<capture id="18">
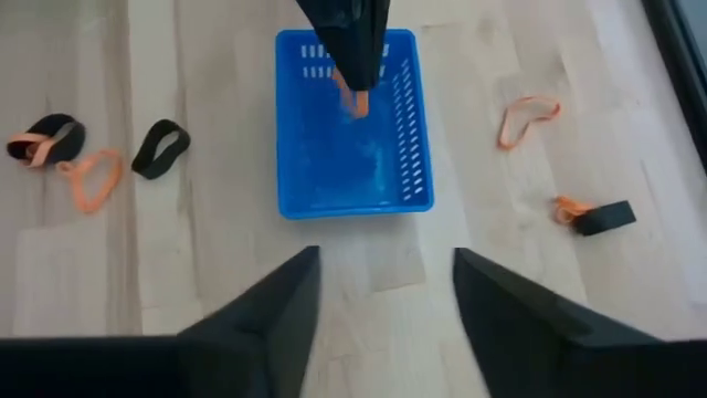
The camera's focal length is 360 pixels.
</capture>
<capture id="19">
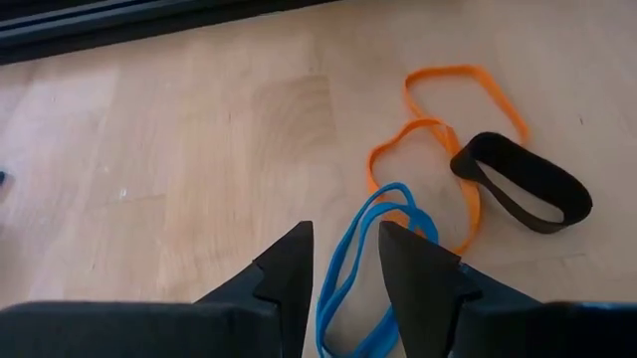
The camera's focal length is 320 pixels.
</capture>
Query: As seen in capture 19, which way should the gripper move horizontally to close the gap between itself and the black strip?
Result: right
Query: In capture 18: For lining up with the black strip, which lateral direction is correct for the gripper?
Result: left
